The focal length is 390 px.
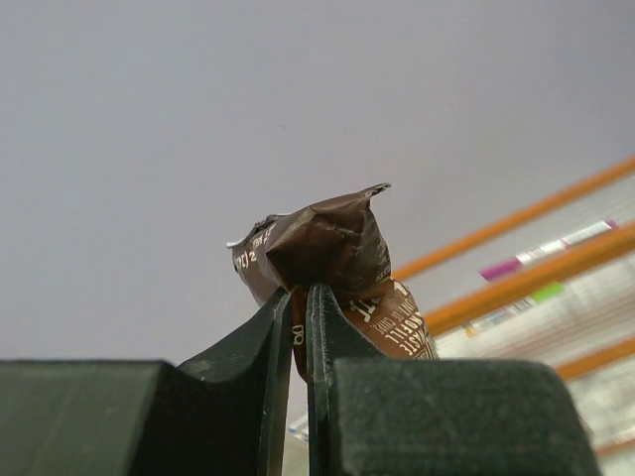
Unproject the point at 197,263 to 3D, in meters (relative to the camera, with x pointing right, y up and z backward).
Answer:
(-0.169, -0.028, -0.534)

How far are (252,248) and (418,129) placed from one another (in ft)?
1.554

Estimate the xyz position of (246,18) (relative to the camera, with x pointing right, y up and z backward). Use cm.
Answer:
(-8.3, 25.0, -42.9)

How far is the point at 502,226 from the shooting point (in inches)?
18.16

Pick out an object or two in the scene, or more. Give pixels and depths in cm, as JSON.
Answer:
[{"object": "brown crinkly packet", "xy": [332, 243], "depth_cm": 13.8}]

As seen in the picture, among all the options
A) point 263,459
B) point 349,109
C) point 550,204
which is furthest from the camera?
point 349,109

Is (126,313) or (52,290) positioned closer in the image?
(52,290)

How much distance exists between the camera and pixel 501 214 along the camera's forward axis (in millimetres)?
704

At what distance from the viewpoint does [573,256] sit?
1.279 ft

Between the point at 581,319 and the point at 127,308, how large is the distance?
27.32 inches

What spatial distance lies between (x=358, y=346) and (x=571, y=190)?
47.0 centimetres

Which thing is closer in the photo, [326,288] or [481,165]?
[326,288]

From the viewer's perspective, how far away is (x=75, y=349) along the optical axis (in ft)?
1.728

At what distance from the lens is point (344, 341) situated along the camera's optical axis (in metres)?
0.088

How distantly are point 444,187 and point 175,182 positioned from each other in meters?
0.408

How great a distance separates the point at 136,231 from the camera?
0.484m

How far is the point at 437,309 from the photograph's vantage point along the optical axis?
0.431 meters

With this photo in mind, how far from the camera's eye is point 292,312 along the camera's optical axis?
0.109 meters
